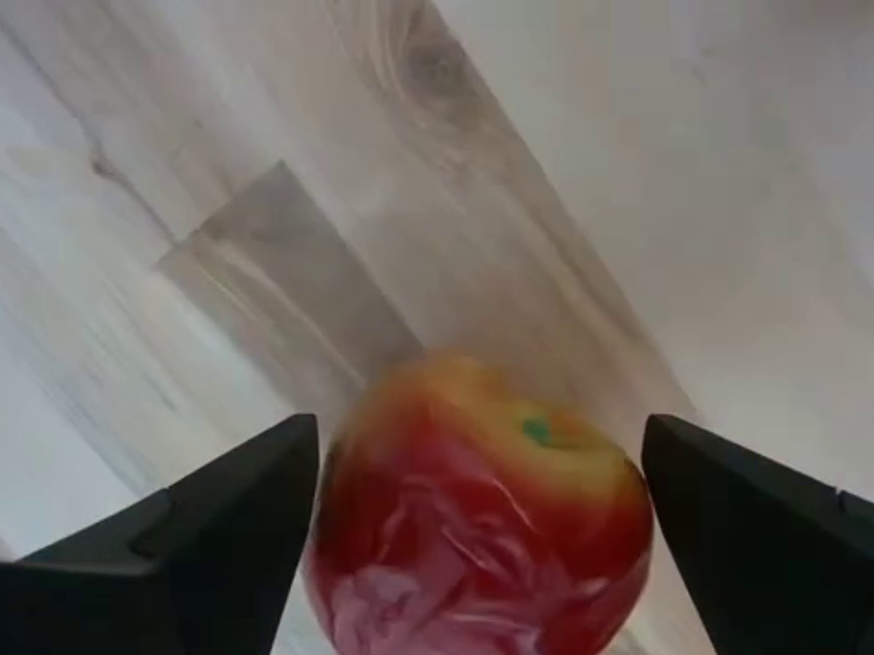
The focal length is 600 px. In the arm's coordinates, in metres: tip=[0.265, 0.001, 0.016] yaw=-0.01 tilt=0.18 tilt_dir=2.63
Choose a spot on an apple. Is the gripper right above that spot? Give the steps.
Apple: pixel (481, 505)
Going straight down, the gripper lands at: (493, 440)
Error right in the image ≈ 0.000 m
Error up in the image ≈ 0.002 m
Image right, in the arm's axes = (cos(yaw), sin(yaw)) = (cos(-0.01), sin(-0.01)) = (1.000, -0.010)
Image up, in the arm's axes = (-sin(yaw), cos(yaw)) = (0.010, 1.000)
Move = error right × image right + error up × image up = 0.000 × (1.000, -0.010) + 0.002 × (0.010, 1.000) = (0.000, 0.002) m
Goal = tip + move = (0.265, 0.001) + (0.000, 0.002) = (0.265, 0.003) m
Distance to move = √(0.000² + 0.002²) = 0.002 m
Lined up (within 0.02 m)? 0.002 < 0.02, so yes
